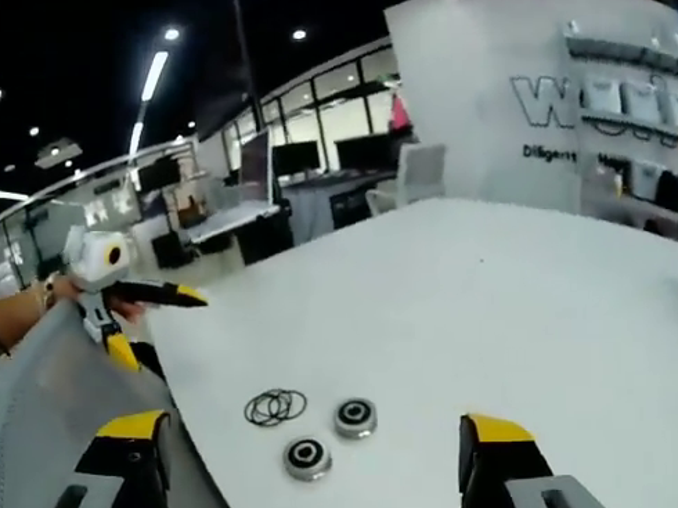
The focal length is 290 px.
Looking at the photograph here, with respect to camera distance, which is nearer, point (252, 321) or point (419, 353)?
point (419, 353)

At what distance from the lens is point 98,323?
0.243m

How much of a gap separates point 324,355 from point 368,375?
73 millimetres

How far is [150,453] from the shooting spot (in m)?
0.060

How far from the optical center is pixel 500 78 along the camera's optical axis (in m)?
1.817

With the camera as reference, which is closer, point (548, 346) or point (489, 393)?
point (489, 393)

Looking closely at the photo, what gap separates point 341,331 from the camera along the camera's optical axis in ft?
1.352

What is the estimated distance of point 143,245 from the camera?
131.16 inches

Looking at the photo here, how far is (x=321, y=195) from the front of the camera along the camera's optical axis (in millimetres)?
2311

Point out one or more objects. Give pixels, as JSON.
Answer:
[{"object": "rings", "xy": [277, 406]}]

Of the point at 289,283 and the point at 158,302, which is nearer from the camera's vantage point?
the point at 158,302

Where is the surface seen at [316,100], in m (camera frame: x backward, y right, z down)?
(-3.917, -0.298, -2.291)

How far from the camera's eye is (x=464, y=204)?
3.498 feet

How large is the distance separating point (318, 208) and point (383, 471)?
224.1 cm

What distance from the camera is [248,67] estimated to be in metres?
0.536

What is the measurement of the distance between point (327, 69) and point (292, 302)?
3.952m

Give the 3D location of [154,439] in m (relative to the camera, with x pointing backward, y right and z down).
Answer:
(-0.067, -0.059, 0.060)

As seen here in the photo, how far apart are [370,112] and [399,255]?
3309 millimetres
